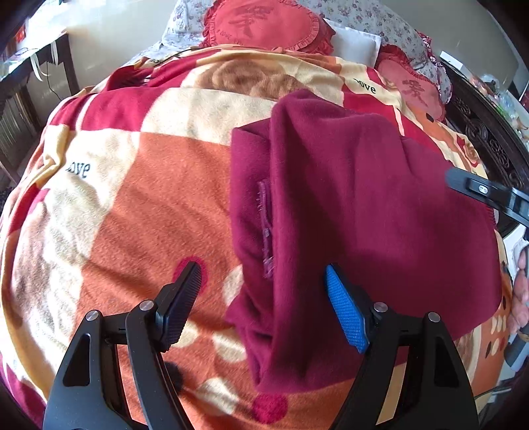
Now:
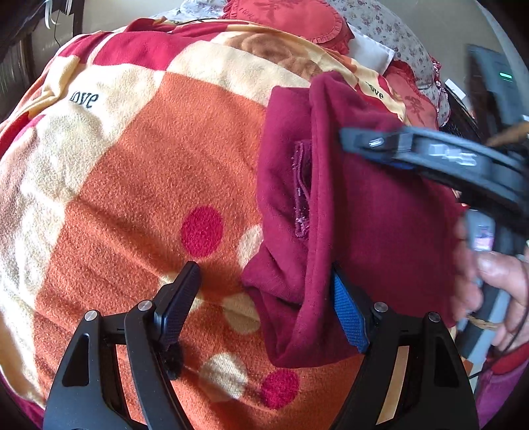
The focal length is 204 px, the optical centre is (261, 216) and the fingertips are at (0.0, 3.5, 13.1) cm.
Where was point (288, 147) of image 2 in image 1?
[254, 189]
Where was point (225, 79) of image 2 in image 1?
[193, 128]
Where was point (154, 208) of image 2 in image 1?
[149, 264]
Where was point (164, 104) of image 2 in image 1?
[144, 164]
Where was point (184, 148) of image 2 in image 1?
[166, 205]
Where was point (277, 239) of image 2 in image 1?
[251, 281]
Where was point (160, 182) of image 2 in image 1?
[150, 241]
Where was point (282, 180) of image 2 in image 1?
[252, 224]
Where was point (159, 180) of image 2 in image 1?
[149, 239]
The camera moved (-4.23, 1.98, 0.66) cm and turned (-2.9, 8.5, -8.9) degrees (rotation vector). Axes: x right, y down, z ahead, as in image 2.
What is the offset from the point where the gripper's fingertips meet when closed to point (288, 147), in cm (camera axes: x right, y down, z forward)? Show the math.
In image 1: (254, 189)
Lens distortion: small
Corrected for the turn = (254, 189) rotated by (2.9, -8.5, 8.9) degrees = (228, 175)
Parallax in x = 228 − 288 = -60 px
Pixels from centre = 228 − 261 = -33 px
Depth = (focal length × move right − pixels from centre × move ahead) / parallax = (204 × (-4.23) − (-33) × 0.66) / (-60) = (-862.92 − (-21.78)) / (-60) = -841.14 / (-60) = 14.0 cm
Right of the camera ≈ 1.9 cm
Down from the camera ≈ -4.9 cm
From the fingertips = (right, down, depth) − fingertips = (1.9, -4.9, 14.0) − (0.0, 3.5, 13.1) = (1.9, -8.4, 0.9) cm
Would the fingertips close on that exact spot? no
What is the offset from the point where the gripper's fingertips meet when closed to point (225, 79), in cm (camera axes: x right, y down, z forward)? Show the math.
In image 1: (193, 128)
Lens distortion: noticeable, but triangulation still works here
Corrected for the turn = (193, 128) rotated by (2.9, -8.5, 8.9) degrees = (172, 97)
Parallax in x = 172 − 225 = -53 px
Pixels from centre = 172 − 261 = -89 px
Depth = (focal length × move right − pixels from centre × move ahead) / parallax = (204 × (-4.23) − (-89) × 0.66) / (-53) = (-862.92 − (-58.74)) / (-53) = -804.18 / (-53) = 15.2 cm
Right of the camera ≈ -3.3 cm
Down from the camera ≈ -12.4 cm
From the fingertips = (right, down, depth) − fingertips = (-3.3, -12.4, 15.2) − (0.0, 3.5, 13.1) = (-3.3, -15.9, 2.1) cm
Would the fingertips close on that exact spot? no
